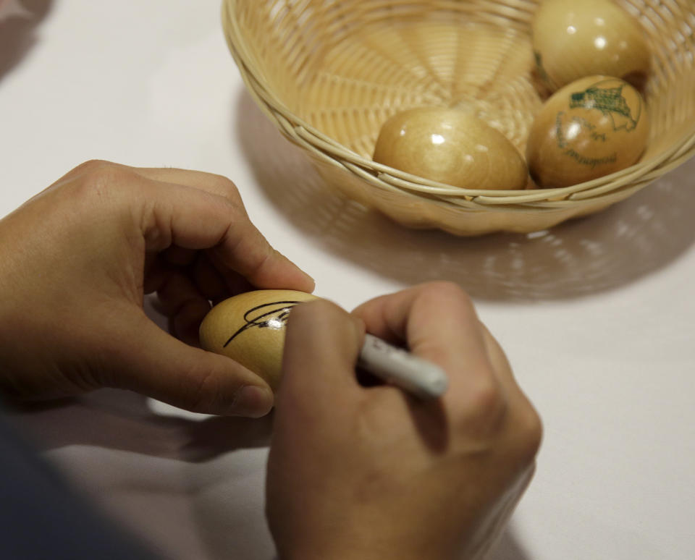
- is the egg with green logo at (587, 132) thinner than 6 centimeters across
- yes
- Check the length of the wooden egg at (450, 150).
- I make the wooden egg at (450, 150) about 6.4 centimeters.
- From where this photo was taken, how far away is the egg with green logo at (587, 132)?
- Roughly 42.0 centimeters from the viewpoint.
